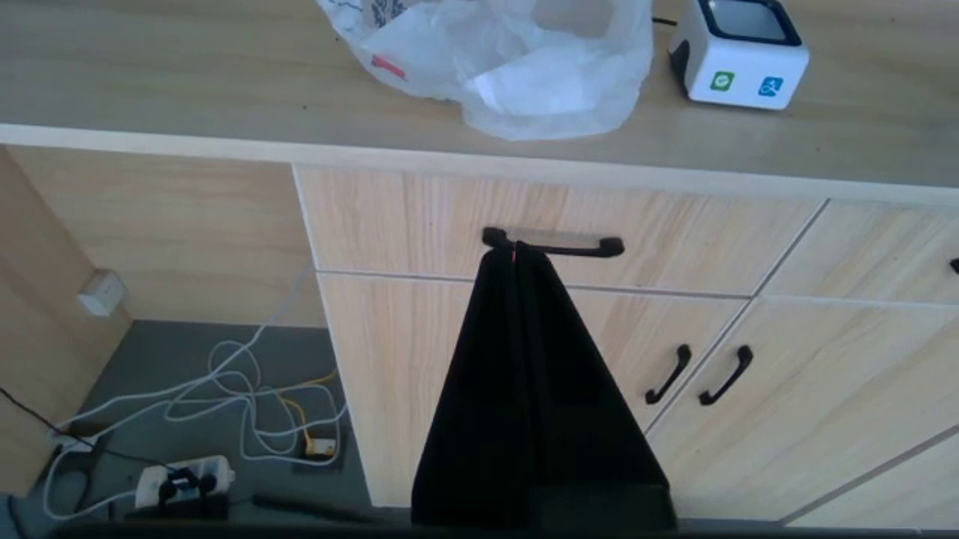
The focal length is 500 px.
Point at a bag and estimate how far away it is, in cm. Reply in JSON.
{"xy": [495, 54], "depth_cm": 29.8}
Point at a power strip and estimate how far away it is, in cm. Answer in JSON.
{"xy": [179, 482], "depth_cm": 104.2}
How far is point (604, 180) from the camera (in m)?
0.40
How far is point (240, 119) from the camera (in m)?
0.39
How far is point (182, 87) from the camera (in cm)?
41.4
